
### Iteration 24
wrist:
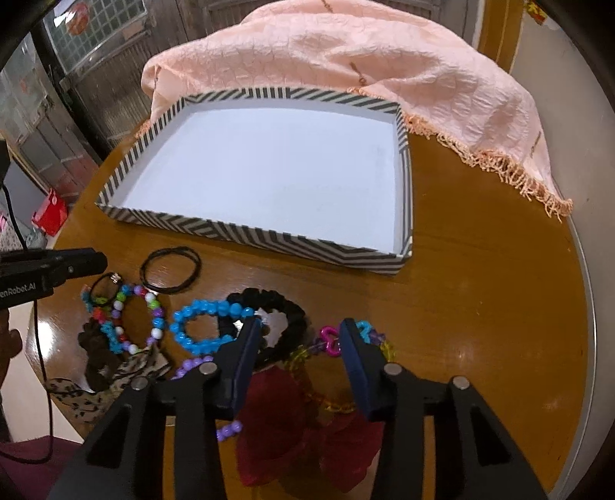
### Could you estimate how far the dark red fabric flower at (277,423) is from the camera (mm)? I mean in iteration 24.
120

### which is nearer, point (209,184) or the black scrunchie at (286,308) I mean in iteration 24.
black scrunchie at (286,308)


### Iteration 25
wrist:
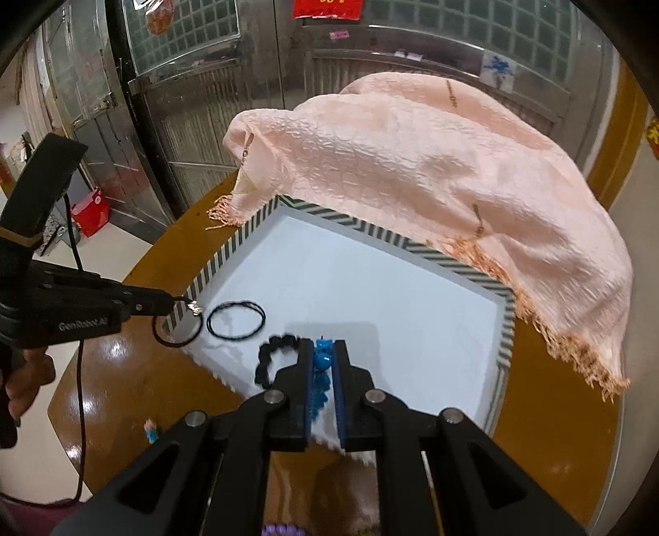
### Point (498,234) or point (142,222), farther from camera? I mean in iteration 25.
point (142,222)

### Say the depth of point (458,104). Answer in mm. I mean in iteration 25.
333


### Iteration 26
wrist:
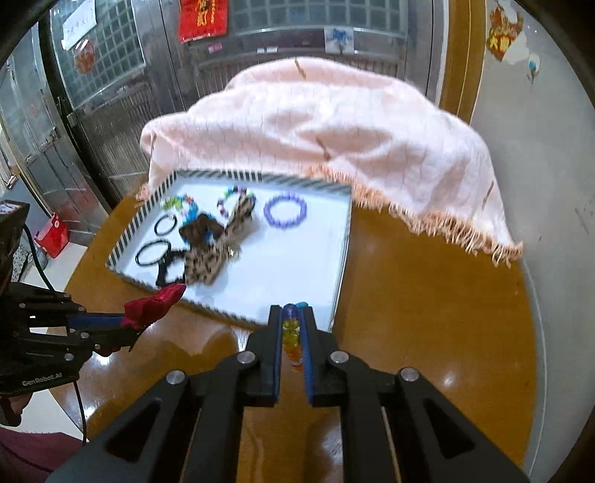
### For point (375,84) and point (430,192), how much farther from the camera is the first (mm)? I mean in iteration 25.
112

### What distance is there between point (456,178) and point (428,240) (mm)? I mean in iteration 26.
113

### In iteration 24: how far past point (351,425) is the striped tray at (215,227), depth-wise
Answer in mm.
49

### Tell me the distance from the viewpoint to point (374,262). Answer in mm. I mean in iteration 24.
162

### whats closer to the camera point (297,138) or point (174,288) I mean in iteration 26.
point (174,288)

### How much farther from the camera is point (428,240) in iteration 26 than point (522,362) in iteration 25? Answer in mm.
76

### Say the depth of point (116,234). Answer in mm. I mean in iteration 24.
222

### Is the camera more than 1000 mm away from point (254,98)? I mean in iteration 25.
Nope

